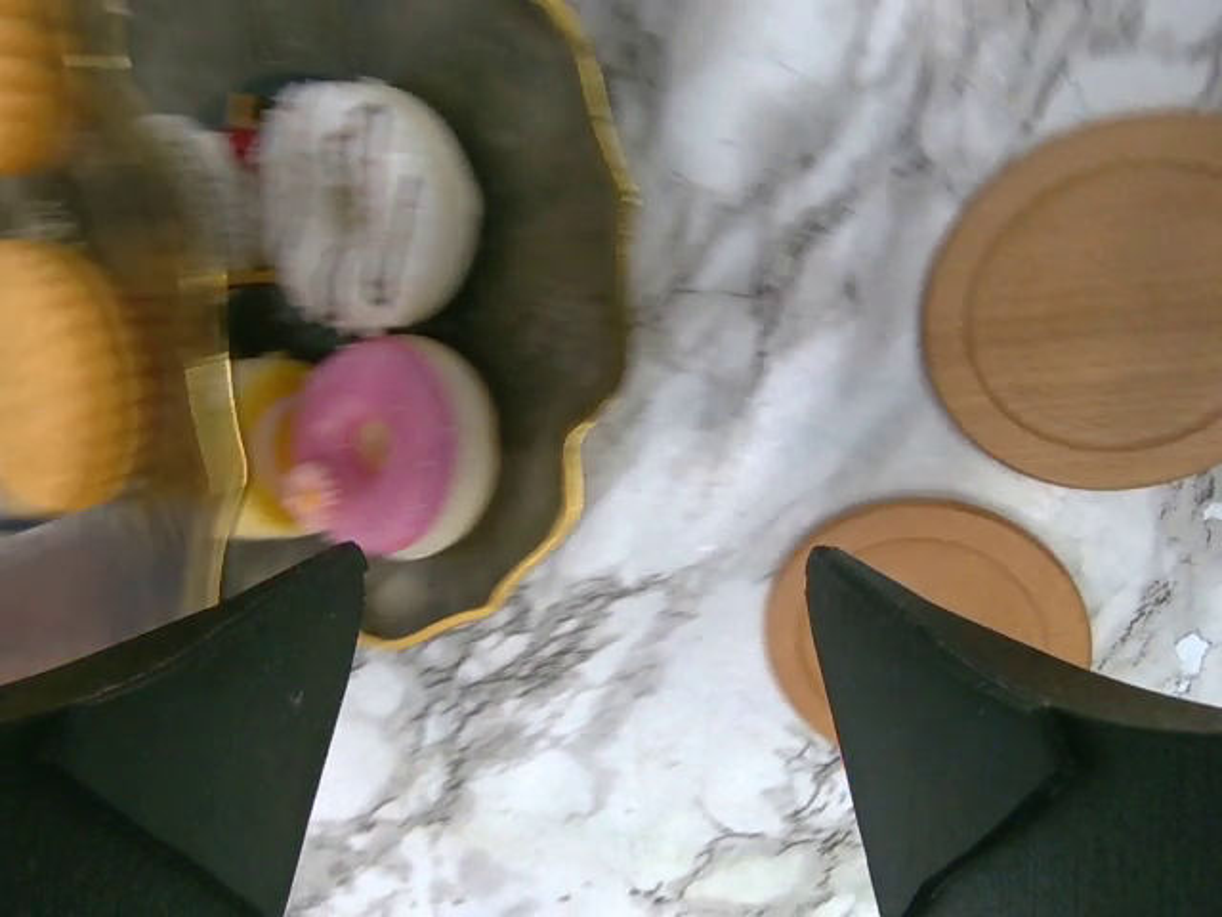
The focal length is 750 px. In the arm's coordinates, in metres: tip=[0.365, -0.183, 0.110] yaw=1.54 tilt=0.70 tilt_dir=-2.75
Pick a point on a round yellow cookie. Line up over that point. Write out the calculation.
Round yellow cookie: at (73, 386)
Spot straight below the gripper: (692, 459)
Gap right in the image ≈ -0.088 m
Gap up in the image ≈ 0.036 m
Image right, in the arm's axes = (cos(yaw), sin(yaw)) = (cos(1.54), sin(1.54)) = (0.031, 1.000)
Image up, in the arm's axes = (-sin(yaw), cos(yaw)) = (-1.000, 0.031)
Move = gap right · image right + gap up · image up = -0.088 · (0.031, 1.000) + 0.036 · (-1.000, 0.031) = (-0.039, -0.087) m
New position = tip + move = (0.365, -0.183) + (-0.039, -0.087) = (0.326, -0.270) m
Length of the move = √((-0.039)² + (-0.087)²) = 0.095 m
Lined up before moving (within 0.02 m)? 0.095 ≥ 0.02, so no
